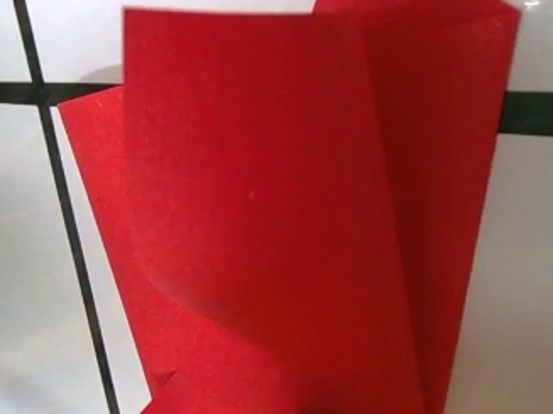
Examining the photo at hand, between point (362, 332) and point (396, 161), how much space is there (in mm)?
22

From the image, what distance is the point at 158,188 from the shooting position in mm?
93

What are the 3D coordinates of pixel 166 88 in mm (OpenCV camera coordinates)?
(-14, -15, 85)

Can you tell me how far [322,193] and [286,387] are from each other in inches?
1.21

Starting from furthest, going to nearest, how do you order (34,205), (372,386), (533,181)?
(34,205) → (372,386) → (533,181)

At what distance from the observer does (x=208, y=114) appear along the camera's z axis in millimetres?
82

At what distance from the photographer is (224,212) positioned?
3.45 inches

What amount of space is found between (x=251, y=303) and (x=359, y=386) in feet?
0.058

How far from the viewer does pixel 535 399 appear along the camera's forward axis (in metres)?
0.067

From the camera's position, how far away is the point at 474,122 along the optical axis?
0.203 ft

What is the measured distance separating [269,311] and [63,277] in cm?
5.8

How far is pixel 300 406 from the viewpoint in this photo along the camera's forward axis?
0.091m

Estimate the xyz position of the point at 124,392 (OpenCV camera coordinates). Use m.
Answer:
(-0.029, 0.035, 0.128)

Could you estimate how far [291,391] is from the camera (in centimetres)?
9.1

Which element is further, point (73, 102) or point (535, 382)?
point (73, 102)

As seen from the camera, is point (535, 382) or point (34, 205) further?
point (34, 205)

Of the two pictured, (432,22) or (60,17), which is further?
(60,17)

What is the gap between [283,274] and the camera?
8.4 centimetres

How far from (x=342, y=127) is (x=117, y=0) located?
4.1 cm

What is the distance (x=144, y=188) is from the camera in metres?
0.094

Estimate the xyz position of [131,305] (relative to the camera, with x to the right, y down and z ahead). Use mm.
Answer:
(-24, 16, 113)

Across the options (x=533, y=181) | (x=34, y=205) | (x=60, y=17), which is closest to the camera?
(x=533, y=181)
